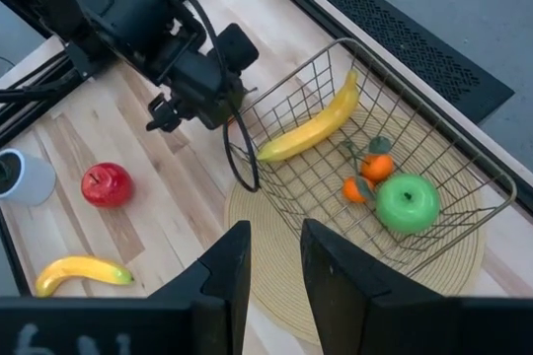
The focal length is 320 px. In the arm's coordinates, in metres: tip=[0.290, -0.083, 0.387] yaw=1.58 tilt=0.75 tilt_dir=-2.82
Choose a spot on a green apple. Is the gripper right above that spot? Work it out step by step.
Green apple: pixel (408, 205)
Going straight down, the gripper lands at: (323, 280)
Error right in the picture ~ 0.114 m
Error up in the picture ~ 0.087 m
Picture right, in the arm's axes = (cos(yaw), sin(yaw)) = (cos(1.58), sin(1.58)) = (-0.009, 1.000)
Picture up, in the arm's axes = (-sin(yaw), cos(yaw)) = (-1.000, -0.009)
Move = error right * picture right + error up * picture up = 0.114 * (-0.009, 1.000) + 0.087 * (-1.000, -0.009) = (-0.088, 0.113) m
Target = tip + move = (0.290, -0.083) + (-0.088, 0.113) = (0.202, 0.030) m
Distance to move = sqrt((-0.088)**2 + 0.113**2) = 0.143 m
Lined up (within 0.02 m)? 0.143 >= 0.02, so no
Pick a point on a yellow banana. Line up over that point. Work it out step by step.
Yellow banana: pixel (315, 124)
Going straight down, the gripper lands at: (323, 280)
Error right in the picture ~ 0.007 m (measured parallel to the ground, though from here the point appears left of the landing spot)
Error up in the picture ~ 0.230 m
Picture right, in the arm's axes = (cos(yaw), sin(yaw)) = (cos(1.58), sin(1.58)) = (-0.009, 1.000)
Picture up, in the arm's axes = (-sin(yaw), cos(yaw)) = (-1.000, -0.009)
Move = error right * picture right + error up * picture up = 0.007 * (-0.009, 1.000) + 0.230 * (-1.000, -0.009) = (-0.230, 0.005) m
Target = tip + move = (0.290, -0.083) + (-0.230, 0.005) = (0.060, -0.078) m
Distance to move = sqrt((-0.230)**2 + 0.005**2) = 0.230 m
Already lined up (within 0.02 m)? 0.230 >= 0.02, so no
